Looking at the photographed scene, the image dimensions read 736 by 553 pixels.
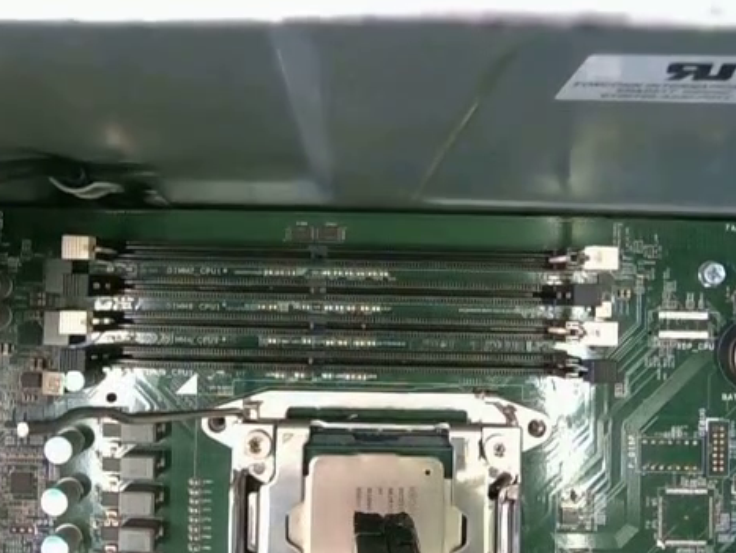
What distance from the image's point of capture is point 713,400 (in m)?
0.188

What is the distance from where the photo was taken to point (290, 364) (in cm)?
18.3

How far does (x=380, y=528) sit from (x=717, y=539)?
0.355ft

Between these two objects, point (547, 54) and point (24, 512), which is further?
point (24, 512)

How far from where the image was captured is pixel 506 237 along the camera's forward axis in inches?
7.33

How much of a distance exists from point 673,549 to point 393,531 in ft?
0.313

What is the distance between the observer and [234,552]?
0.175m

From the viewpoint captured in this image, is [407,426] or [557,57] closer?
[557,57]

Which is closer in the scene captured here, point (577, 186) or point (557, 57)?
point (557, 57)

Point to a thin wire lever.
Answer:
(133, 415)

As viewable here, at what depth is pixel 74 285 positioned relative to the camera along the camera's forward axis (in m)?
0.164

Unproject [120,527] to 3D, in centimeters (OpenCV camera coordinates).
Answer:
(-7.1, 7.2, 17.5)

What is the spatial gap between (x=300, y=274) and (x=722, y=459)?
0.137m

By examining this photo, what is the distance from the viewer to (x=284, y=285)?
0.602 ft

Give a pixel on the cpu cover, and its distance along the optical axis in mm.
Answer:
(263, 503), 176 mm

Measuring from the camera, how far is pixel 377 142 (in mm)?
118

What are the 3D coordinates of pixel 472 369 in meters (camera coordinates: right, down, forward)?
(0.030, 0.027, 0.185)

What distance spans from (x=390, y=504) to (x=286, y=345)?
54 millimetres

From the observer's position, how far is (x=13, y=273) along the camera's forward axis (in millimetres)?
182

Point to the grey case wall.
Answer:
(315, 104)
